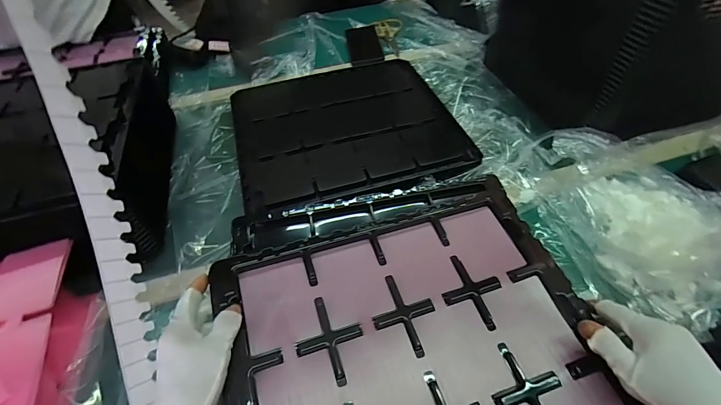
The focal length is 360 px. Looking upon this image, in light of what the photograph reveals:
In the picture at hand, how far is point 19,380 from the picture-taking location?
1.043 feet

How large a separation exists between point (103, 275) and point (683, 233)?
0.632m

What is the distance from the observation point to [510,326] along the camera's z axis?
374mm

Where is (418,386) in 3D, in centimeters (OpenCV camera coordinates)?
(5.6, 17.6, 33.9)

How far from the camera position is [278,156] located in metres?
0.587

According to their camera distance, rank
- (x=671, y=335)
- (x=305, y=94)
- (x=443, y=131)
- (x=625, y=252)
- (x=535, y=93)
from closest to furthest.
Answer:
(x=671, y=335)
(x=625, y=252)
(x=443, y=131)
(x=305, y=94)
(x=535, y=93)

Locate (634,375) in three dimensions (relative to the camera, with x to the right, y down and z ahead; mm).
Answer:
(229, 145, 298)

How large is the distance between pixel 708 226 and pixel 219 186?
0.699 meters

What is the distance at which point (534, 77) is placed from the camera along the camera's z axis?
875mm

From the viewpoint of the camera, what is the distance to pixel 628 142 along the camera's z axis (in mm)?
593

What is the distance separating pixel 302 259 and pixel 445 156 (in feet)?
0.992

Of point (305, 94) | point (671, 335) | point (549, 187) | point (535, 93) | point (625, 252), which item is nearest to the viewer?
point (671, 335)

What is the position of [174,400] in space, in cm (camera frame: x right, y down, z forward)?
(-15.1, 16.1, 28.9)

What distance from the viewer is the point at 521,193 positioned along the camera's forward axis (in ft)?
1.754

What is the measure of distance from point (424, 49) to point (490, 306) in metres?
0.636

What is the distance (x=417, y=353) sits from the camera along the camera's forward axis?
0.357m

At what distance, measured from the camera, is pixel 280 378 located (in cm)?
33.8

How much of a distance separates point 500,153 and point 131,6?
1.091m

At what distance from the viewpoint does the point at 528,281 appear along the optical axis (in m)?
0.404

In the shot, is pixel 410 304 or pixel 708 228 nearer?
pixel 410 304

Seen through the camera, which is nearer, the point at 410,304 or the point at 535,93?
the point at 410,304

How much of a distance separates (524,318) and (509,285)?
3.8 cm
